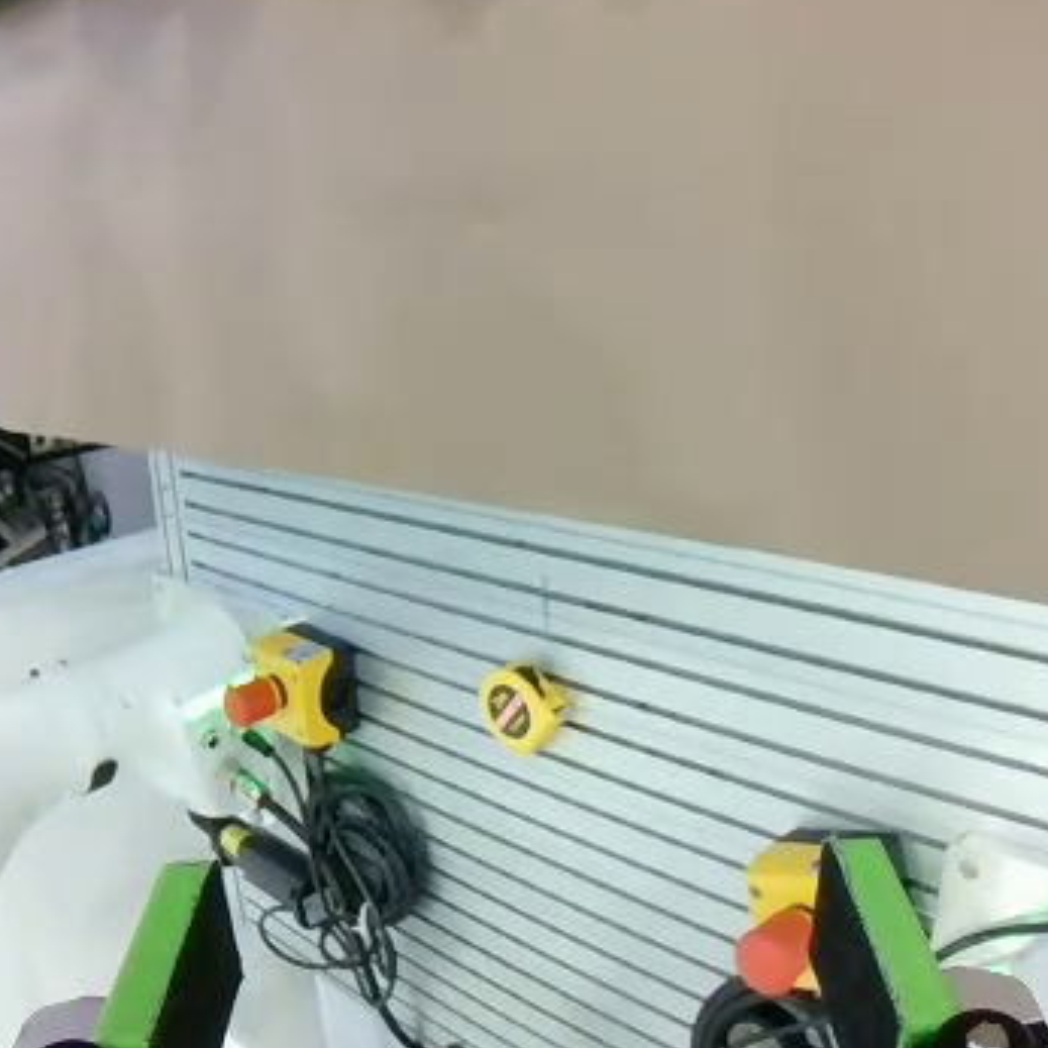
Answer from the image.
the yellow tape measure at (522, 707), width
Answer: 6.1cm
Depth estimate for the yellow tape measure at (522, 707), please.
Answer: 73.8cm
